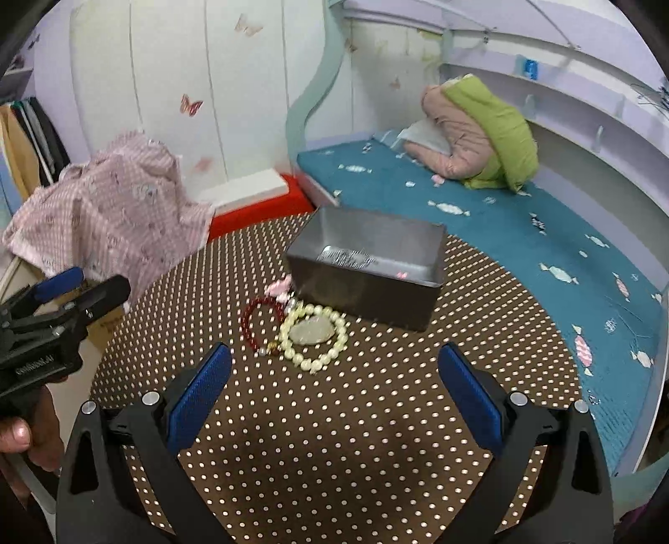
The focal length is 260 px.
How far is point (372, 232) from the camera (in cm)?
29.7
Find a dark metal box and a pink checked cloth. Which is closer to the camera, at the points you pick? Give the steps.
Dark metal box: pixel (391, 261), depth ~ 31.3 cm
Pink checked cloth: pixel (121, 214), depth ~ 62.6 cm
Depths: 31.3 < 62.6
Closer to the camera: dark metal box
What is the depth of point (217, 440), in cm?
16.9
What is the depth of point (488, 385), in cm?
7.1
